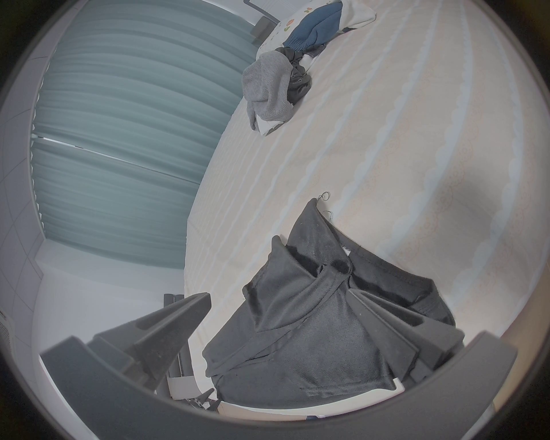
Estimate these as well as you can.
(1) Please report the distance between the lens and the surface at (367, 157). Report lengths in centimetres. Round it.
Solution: 15 cm
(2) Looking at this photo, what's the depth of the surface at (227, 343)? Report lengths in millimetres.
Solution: 286 mm
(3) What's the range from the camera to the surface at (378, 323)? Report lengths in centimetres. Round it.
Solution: 5 cm
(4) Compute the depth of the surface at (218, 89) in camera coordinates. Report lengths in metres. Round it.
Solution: 1.01 m
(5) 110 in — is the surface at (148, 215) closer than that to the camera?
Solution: yep
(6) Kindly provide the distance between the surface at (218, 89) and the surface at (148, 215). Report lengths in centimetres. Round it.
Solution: 158 cm
